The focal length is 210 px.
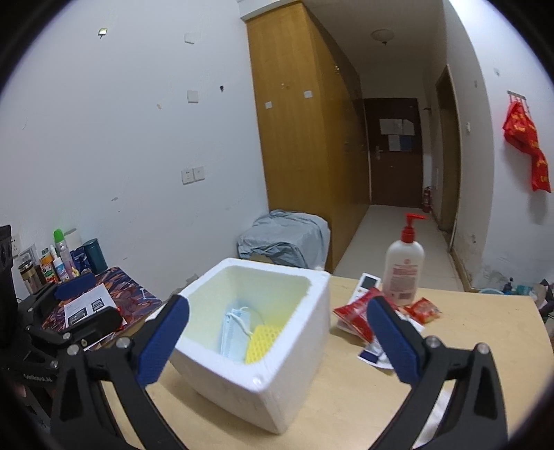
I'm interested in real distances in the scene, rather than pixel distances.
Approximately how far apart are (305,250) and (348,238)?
1.05 m

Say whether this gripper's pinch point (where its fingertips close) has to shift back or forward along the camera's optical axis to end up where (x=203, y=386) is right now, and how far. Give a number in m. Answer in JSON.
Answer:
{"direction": "forward", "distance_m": 0.072}

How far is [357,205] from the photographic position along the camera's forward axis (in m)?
2.63

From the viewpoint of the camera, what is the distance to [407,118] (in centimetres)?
282.9

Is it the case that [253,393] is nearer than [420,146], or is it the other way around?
[253,393]

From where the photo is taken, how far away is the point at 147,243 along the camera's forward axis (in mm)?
989

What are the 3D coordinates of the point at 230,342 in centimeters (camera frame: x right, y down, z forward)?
(-7.5, 16.9, 30.1)

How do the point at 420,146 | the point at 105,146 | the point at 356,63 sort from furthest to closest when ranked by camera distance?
the point at 420,146, the point at 356,63, the point at 105,146

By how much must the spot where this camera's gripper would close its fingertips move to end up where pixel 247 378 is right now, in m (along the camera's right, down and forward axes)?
(-0.025, 0.076, 0.009)

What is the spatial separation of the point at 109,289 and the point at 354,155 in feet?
8.62

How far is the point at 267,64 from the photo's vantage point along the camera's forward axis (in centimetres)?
138.6

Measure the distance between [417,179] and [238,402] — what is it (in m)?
4.13

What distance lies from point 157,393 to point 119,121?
1142mm

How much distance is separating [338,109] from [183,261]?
73.58 inches

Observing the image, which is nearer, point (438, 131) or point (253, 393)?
point (253, 393)

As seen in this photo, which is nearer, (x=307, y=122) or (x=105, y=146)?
(x=105, y=146)

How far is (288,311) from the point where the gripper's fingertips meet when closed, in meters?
0.18

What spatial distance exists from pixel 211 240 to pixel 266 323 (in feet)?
3.80

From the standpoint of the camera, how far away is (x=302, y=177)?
1.66m

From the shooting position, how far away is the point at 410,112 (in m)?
2.74

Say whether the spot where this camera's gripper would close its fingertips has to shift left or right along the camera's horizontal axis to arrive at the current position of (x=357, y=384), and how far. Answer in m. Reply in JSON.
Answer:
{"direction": "right", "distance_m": 0.120}

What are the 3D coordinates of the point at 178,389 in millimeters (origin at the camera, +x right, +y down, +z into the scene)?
(-168, 260, 259)

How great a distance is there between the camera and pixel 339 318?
0.34 metres

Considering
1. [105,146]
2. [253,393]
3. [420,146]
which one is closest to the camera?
[253,393]

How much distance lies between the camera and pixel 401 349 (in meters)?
0.07

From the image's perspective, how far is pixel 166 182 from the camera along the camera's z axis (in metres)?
1.05

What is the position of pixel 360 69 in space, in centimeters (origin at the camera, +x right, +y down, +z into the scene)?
(146.3, -292.3, 265.3)
